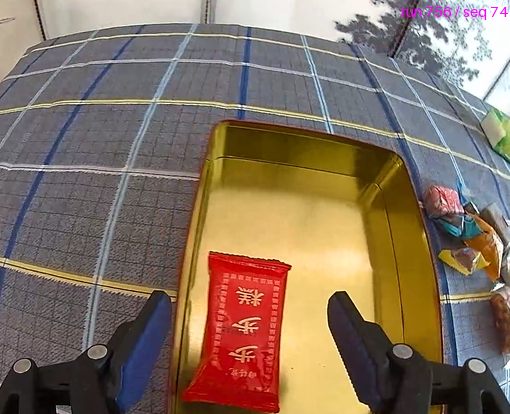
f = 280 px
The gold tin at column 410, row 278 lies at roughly 19.9 centimetres from the camera.
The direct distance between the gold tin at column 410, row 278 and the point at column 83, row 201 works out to 29.0 centimetres.
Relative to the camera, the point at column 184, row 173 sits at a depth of 24.9 centimetres.
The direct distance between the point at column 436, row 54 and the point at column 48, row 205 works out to 92.7 centimetres.
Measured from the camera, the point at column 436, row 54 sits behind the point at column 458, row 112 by 16.2 centimetres.
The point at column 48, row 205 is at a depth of 21.0 centimetres.
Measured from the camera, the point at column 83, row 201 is 21.8 centimetres away.
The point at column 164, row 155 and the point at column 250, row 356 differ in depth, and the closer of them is the point at column 250, row 356.
